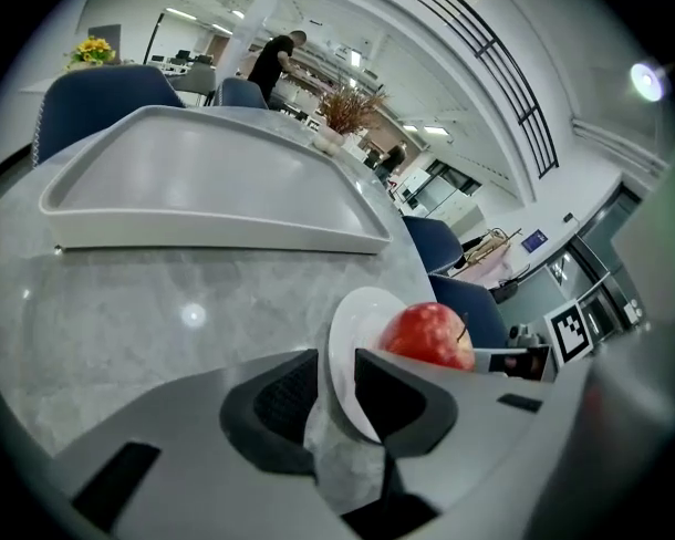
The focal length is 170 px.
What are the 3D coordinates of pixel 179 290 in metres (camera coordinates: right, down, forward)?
(-0.097, 0.012, 0.080)

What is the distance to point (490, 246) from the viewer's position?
2223 millimetres

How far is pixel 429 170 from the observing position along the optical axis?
5.04 m

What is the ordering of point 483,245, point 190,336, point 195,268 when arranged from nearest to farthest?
point 190,336 < point 195,268 < point 483,245

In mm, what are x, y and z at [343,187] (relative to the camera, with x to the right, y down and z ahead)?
(13, -171, 326)

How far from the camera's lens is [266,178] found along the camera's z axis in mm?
189

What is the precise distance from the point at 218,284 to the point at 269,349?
5.5 centimetres

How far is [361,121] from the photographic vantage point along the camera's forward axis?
1.383 ft

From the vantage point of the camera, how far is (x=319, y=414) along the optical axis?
0.293 feet

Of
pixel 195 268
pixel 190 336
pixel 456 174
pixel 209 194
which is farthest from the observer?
pixel 456 174

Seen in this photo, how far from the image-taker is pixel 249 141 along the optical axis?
0.22 m

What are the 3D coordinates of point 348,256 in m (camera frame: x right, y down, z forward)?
(0.013, -0.018, 0.213)

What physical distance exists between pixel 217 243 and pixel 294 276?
0.07 meters

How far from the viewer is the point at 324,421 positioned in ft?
0.29

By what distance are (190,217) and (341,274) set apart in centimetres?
14.4

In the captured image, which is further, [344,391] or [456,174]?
[456,174]

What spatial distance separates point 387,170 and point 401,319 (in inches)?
176.32

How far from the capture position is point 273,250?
143mm

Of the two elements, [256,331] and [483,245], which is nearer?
[256,331]

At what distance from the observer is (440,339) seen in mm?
114

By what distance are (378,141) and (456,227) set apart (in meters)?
3.95

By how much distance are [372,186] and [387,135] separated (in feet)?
19.82

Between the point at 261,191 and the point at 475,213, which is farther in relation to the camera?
the point at 475,213
